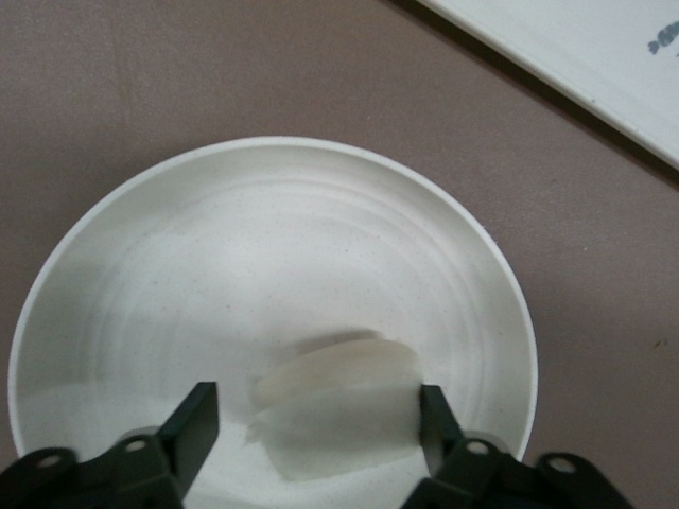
How far in front of the tool tip does the plate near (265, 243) sit along the gripper's axis, ignoring sideways offset? A rough figure will do.
8 millimeters

Teleop question: on the wrist feed, do I drive up or down to aim at the pale bun?
1. up 2. down
1

Up or down, in the image from the gripper's camera, to point the fingers at the plate?
1. down 2. up
2

distance from camera to the pale bun?
1. 141 millimeters 2. 296 millimeters 3. 622 millimeters 4. 67 millimeters
1

Would you need to slide right to line up with the plate?
1. Yes 2. No
2

